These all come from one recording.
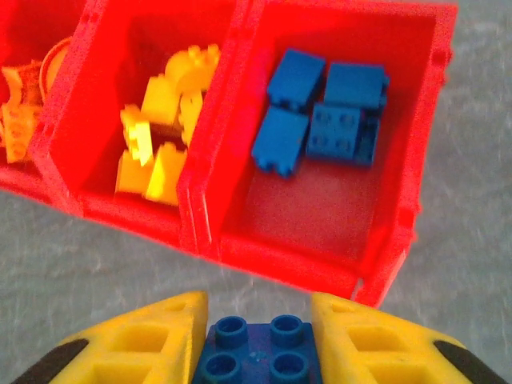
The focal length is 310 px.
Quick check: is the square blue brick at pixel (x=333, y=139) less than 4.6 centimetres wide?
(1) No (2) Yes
2
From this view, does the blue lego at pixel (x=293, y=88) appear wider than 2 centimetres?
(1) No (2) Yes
2
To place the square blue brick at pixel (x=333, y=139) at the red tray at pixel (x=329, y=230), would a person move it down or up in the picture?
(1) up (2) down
2
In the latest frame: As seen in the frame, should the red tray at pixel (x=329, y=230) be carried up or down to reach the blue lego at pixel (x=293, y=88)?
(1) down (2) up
2
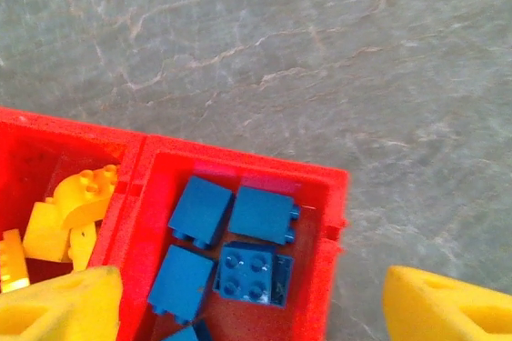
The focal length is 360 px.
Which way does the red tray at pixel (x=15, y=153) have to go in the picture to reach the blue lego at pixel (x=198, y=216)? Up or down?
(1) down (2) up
1
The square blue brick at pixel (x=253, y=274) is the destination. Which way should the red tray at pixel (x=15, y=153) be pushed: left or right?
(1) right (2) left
1
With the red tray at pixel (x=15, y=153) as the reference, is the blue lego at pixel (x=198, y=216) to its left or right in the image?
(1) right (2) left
1
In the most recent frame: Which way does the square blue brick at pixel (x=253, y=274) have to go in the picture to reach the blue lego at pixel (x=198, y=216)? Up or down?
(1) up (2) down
1
